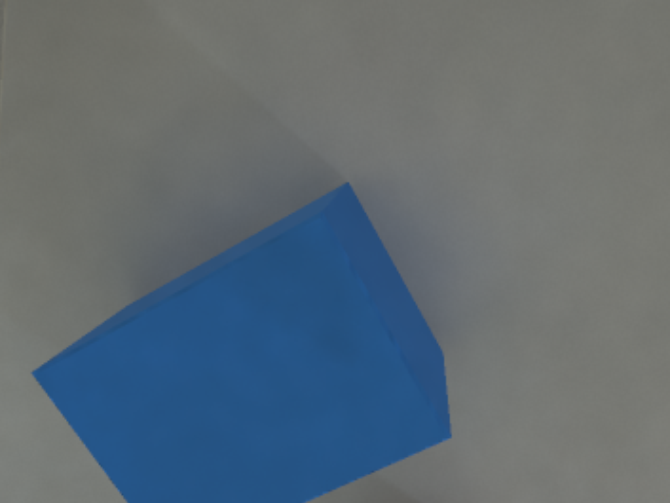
**The spot at [63, 393] and the spot at [84, 190]: which one is nearer to the camera? Answer in a sentence.**
Of the spot at [63, 393] and the spot at [84, 190], the shallower in depth is the spot at [63, 393].

**Can you measure the spot at [593, 353] to the box near [257, 378]? Reply in plain English.**
Straight-line distance, the spot at [593, 353] to the box near [257, 378]: 3.7 inches.

**What is the true 3D distance from the spot at [640, 464] to the spot at [84, 190]? Answer in a sentence.**
From the spot at [640, 464] to the spot at [84, 190] it is 6.7 inches.

**The spot at [640, 464] — depth? Answer in a sentence.**
The camera sees the spot at [640, 464] at a depth of 6.8 inches.

